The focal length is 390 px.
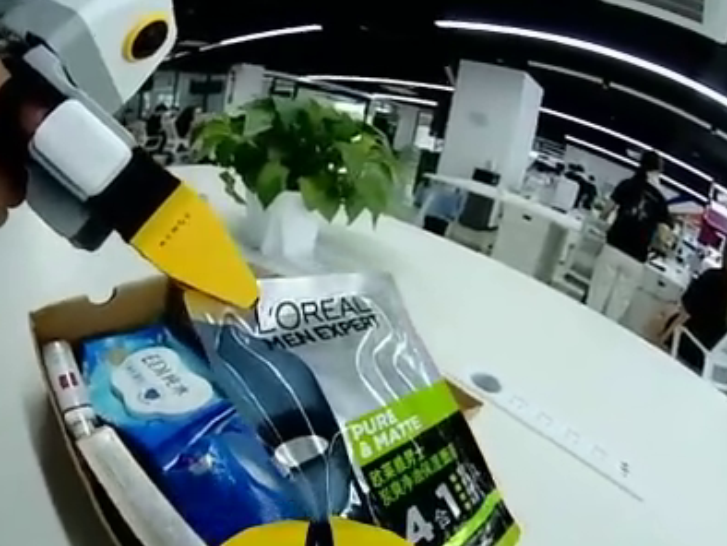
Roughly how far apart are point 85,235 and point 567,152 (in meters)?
7.150

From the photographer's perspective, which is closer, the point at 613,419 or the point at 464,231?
the point at 613,419

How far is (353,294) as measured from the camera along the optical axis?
0.165m

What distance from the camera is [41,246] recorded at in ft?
1.926

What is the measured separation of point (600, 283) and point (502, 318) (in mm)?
2302

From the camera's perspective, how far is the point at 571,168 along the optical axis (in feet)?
18.674

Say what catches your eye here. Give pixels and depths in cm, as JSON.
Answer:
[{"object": "open box", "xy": [107, 497], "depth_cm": 15.2}, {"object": "pouch", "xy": [347, 414], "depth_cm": 13.0}]

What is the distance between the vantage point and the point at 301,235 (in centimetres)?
72.4

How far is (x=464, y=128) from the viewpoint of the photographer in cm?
527.0

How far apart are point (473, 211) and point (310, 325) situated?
424.5 centimetres

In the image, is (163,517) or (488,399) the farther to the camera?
(488,399)

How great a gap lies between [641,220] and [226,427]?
2.803m

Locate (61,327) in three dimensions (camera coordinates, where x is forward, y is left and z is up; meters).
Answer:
(0.274, 0.271, -0.039)

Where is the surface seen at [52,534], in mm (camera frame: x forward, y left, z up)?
(155, 208, -170)

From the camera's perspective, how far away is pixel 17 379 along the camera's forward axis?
273 millimetres

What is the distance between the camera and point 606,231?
250.1 cm

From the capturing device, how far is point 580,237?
8.912 ft

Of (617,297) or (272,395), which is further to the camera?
(617,297)
